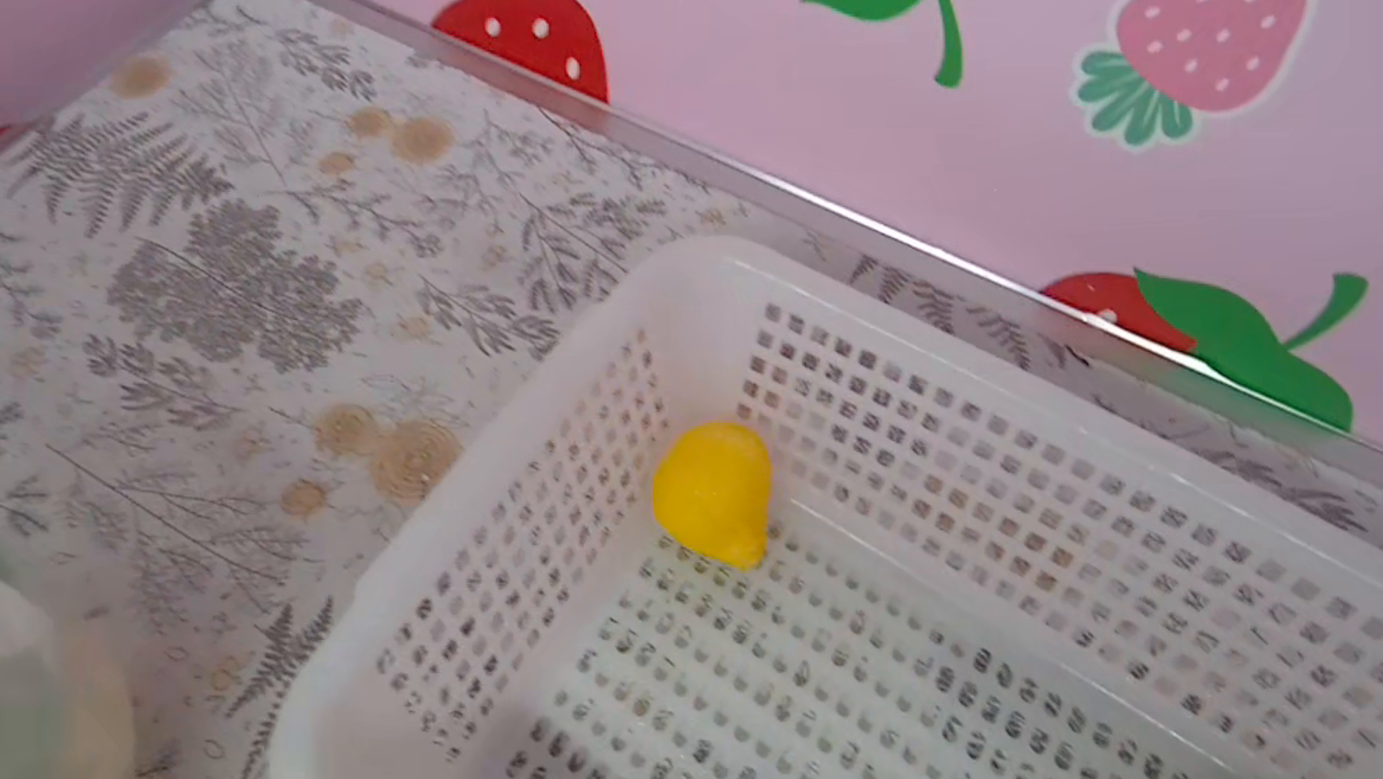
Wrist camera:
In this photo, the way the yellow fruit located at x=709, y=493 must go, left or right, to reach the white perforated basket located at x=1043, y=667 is right.
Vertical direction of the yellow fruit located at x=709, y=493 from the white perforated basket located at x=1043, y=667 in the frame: up
